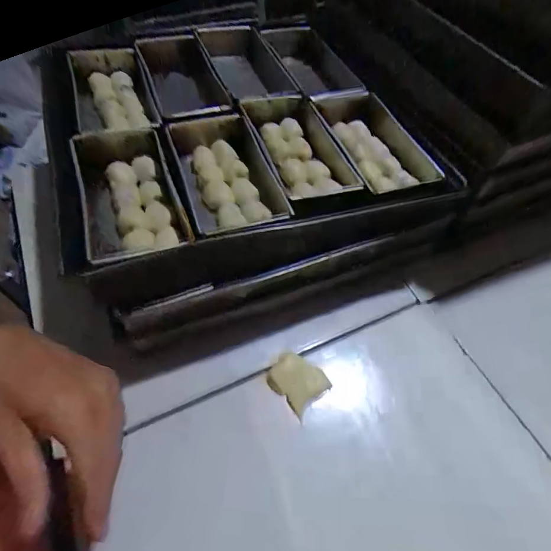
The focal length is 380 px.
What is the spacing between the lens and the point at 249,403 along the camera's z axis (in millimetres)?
447

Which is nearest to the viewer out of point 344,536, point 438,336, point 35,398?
point 35,398

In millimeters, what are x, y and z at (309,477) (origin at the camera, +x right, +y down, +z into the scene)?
(36, 213, 398)

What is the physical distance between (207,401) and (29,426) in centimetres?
22.5

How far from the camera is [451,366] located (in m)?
0.482

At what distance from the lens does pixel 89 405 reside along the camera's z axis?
0.259 m

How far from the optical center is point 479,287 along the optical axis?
1.837 feet

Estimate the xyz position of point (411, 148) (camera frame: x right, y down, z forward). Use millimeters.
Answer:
(182, -170, 507)

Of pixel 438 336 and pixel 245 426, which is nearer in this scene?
pixel 245 426

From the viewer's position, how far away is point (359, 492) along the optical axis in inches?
15.20

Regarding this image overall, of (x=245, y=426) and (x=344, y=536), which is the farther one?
(x=245, y=426)

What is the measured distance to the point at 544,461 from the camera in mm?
424

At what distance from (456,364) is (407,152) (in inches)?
11.33

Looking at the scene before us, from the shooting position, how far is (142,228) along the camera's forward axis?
41.3 cm

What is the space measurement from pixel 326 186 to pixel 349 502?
0.371 m

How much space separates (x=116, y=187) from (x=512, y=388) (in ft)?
1.935

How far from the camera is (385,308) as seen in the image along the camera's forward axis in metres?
0.540

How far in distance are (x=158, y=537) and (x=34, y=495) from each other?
0.197 meters

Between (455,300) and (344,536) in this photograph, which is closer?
(344,536)

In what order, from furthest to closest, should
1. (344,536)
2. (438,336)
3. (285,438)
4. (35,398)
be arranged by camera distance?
(438,336) > (285,438) > (344,536) > (35,398)

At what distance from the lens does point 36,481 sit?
236 millimetres

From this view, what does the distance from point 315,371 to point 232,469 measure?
145mm

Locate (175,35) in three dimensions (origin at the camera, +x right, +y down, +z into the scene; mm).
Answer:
(-158, -377, 595)
